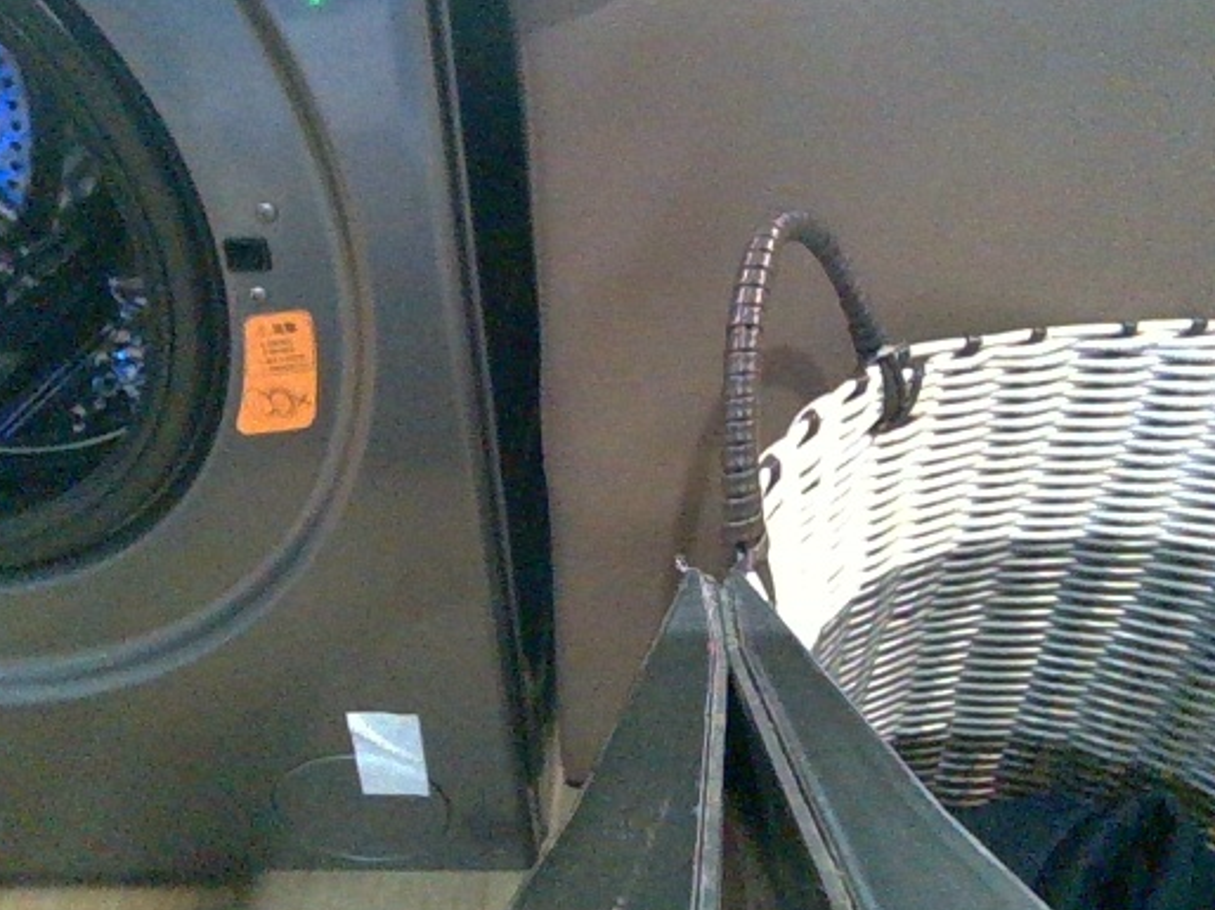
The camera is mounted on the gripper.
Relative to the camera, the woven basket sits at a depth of 17.7 inches.
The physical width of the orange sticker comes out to 1.4 inches.
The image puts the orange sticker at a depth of 16.7 inches.
